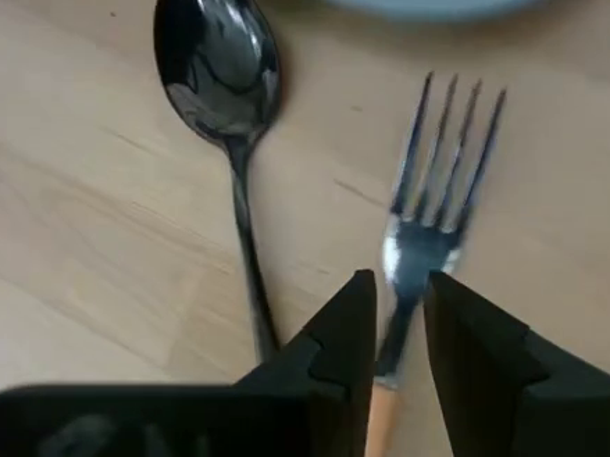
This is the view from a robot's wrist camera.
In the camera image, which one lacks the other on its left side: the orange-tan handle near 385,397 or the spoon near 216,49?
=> the spoon
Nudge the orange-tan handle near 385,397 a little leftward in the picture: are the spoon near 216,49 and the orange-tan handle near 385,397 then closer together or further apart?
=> closer together
